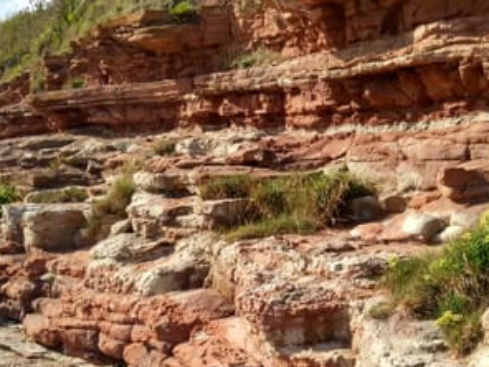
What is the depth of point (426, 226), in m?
5.36
